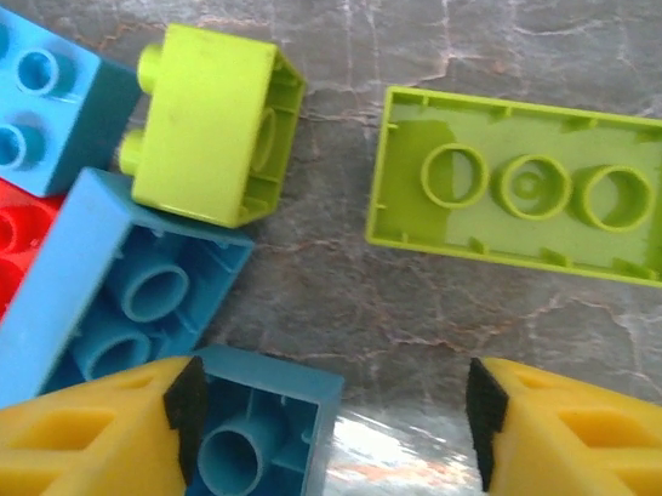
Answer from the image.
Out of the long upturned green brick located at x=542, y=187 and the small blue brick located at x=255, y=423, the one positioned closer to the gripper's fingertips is the small blue brick.
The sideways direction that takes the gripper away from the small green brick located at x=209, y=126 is right.
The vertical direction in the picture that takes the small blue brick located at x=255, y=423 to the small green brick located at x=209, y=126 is up.
